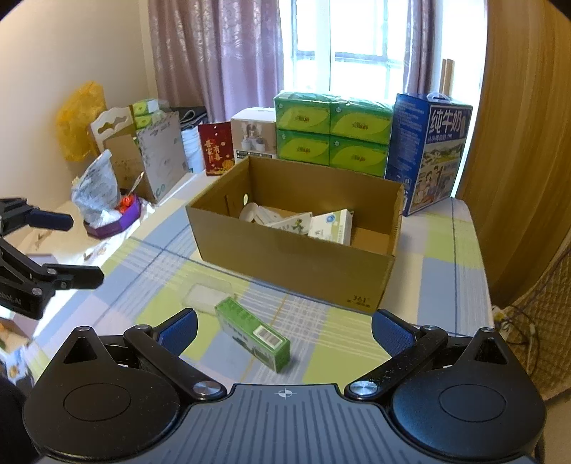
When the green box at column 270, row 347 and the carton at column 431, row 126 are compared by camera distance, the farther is the carton.
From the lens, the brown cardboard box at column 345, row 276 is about 37.2 centimetres away.
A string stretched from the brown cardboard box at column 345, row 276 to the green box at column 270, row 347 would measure 14.5 centimetres.
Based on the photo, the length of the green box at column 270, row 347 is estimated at 12.6 centimetres.
